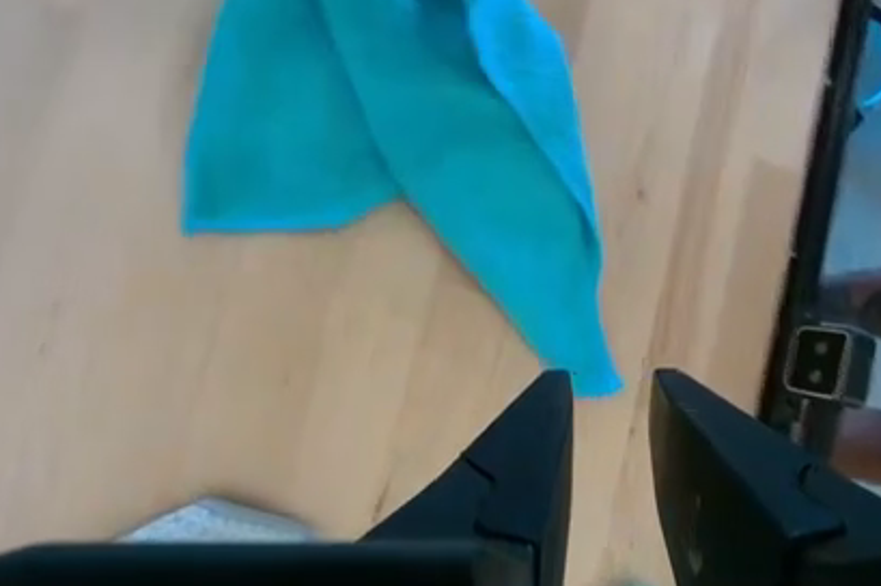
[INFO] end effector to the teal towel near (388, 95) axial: 277 millimetres
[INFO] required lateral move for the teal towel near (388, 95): left
